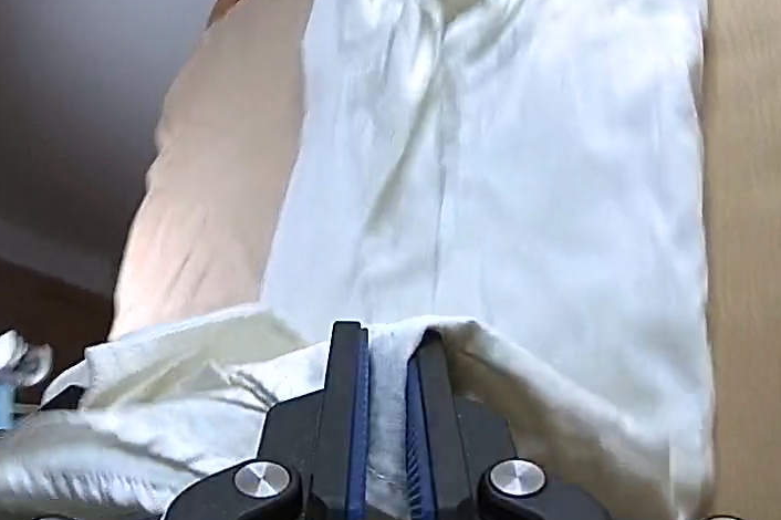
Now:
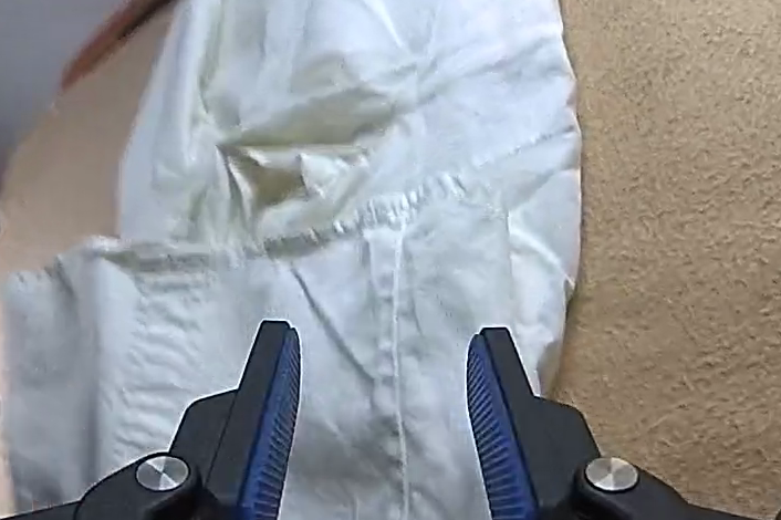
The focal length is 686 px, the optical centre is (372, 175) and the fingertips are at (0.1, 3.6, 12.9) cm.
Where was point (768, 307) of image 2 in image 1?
out of view
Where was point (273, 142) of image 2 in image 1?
out of view
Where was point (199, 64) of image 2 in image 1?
out of view
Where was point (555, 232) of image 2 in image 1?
out of view
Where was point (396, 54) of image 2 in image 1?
out of view
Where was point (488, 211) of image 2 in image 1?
out of view
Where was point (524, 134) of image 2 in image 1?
out of view
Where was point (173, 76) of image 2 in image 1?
out of view
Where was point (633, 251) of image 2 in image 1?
[751, 1]
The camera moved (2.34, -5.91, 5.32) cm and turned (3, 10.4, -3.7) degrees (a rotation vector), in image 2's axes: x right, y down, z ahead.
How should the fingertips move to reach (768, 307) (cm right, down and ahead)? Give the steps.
Match in image 1: out of view, so can't triangulate
Depth: about 13.4 cm
Right of the camera: about 8.9 cm
Down from the camera: about 3.0 cm
From the fingertips = (right, down, depth) - fingertips = (8.9, 3.0, 13.4) - (0.1, 3.6, 12.9) = (8.8, -0.6, 0.5) cm
Between the fingers? no
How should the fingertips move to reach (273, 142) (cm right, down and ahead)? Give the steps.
Match in image 1: out of view, so can't triangulate
Depth: about 24.2 cm
Right of the camera = (x - centre x) * depth / focal length = (273 - 372) * 24.2 / 686 = -3.5 cm
Down from the camera = (y - centre y) * depth / focal length = (142 - 175) * 24.2 / 686 = -1.2 cm
From the fingertips = (right, down, depth) - fingertips = (-3.5, -1.2, 24.2) - (0.1, 3.6, 12.9) = (-3.6, -4.8, 11.3) cm
Between the fingers? no
